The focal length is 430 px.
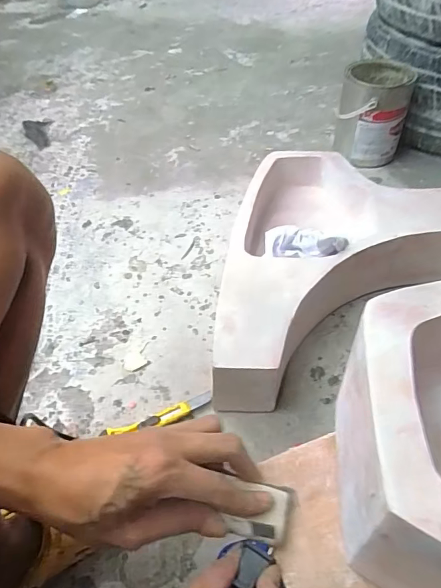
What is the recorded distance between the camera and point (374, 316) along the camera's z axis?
11.54 inches

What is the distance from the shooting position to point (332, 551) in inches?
12.33

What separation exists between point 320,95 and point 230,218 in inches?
27.06

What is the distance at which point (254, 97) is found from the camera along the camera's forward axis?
1.409 metres

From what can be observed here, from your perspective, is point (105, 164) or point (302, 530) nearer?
point (302, 530)

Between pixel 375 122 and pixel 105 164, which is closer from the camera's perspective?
pixel 375 122

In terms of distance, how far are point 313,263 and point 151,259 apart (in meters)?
0.372

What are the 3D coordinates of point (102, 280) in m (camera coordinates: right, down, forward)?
(-0.243, -0.028, 0.888)

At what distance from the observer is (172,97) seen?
4.959ft

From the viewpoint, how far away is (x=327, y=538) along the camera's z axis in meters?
0.319

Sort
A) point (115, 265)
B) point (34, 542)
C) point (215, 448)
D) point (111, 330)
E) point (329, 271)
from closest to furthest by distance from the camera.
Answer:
point (215, 448) < point (34, 542) < point (329, 271) < point (111, 330) < point (115, 265)

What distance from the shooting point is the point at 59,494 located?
0.273m

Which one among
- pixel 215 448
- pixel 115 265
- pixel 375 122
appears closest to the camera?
pixel 215 448

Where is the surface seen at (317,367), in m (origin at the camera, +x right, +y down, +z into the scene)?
(0.165, 0.126, 0.733)

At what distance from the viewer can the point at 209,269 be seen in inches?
35.46

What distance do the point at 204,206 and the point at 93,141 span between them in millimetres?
473

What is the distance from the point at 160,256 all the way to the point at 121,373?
29.6cm

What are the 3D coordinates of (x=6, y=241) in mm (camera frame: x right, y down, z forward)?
(-181, -45, 367)

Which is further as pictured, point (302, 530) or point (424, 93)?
point (424, 93)

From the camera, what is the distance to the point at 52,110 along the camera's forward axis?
1.452m

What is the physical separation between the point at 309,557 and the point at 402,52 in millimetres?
1171

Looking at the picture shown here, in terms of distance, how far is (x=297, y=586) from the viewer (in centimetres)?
30.0

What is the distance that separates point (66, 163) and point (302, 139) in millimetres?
670
